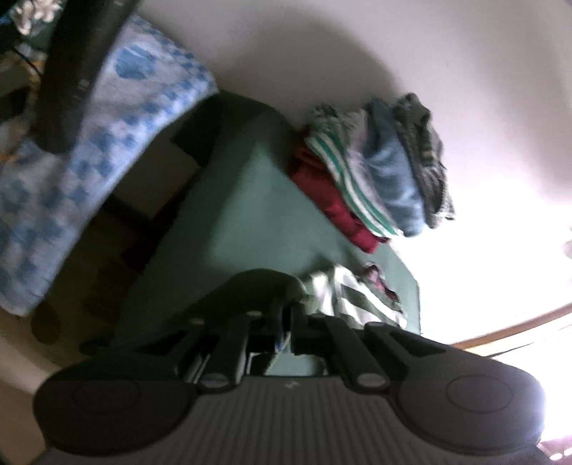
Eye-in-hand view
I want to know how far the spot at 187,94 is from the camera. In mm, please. 325 mm.
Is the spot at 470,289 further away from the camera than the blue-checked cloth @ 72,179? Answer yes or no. Yes.
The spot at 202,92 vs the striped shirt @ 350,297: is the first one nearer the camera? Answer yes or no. Yes.
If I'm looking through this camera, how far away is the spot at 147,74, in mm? 271 mm.
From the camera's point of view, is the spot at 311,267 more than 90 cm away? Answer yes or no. No.
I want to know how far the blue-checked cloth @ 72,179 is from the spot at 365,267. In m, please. 0.501 m.
